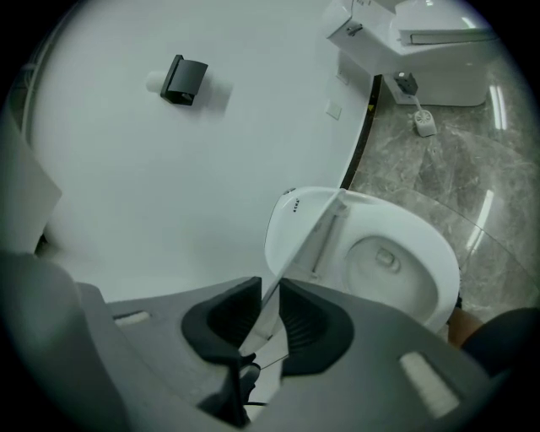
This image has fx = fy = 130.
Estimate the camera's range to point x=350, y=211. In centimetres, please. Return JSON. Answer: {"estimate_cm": 36.3}
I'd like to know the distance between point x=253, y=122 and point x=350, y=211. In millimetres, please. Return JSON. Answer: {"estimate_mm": 539}
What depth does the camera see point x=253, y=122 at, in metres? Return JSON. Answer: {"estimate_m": 0.495}
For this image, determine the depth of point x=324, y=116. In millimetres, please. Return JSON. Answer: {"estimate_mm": 555}
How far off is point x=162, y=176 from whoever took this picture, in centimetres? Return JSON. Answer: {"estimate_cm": 47.5}
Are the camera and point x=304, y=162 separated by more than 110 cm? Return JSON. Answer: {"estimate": false}
